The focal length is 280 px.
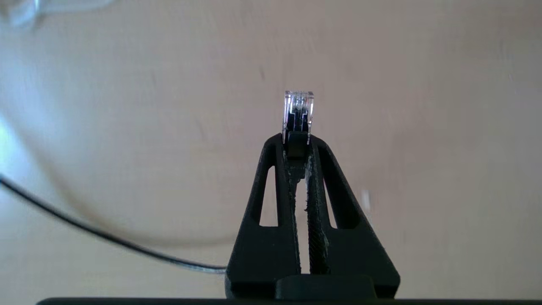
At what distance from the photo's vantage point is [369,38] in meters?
0.187

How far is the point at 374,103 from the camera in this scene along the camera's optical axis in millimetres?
205

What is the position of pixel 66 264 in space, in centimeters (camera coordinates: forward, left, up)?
(24.8, 18.6, -9.8)

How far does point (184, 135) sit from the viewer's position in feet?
0.668

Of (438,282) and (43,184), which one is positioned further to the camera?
(438,282)

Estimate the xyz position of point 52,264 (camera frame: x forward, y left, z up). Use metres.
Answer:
(0.246, 0.198, -0.097)

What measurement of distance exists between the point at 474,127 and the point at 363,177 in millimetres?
96

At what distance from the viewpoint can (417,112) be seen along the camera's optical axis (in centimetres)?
21.1

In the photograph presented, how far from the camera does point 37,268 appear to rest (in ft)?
0.810

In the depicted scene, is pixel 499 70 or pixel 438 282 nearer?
pixel 499 70

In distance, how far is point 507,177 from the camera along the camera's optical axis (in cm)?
24.3

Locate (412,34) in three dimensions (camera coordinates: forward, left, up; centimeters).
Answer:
(18.8, -9.7, 8.4)

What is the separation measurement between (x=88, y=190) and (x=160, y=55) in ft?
0.403

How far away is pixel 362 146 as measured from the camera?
0.719 feet

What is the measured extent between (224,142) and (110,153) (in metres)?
0.085

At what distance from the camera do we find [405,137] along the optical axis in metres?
0.219

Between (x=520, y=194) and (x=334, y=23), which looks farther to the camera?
(x=520, y=194)

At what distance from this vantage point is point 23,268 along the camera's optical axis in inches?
9.69

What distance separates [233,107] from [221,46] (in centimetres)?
4.2

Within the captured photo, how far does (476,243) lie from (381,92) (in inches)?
7.65

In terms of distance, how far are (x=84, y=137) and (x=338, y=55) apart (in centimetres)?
19.2
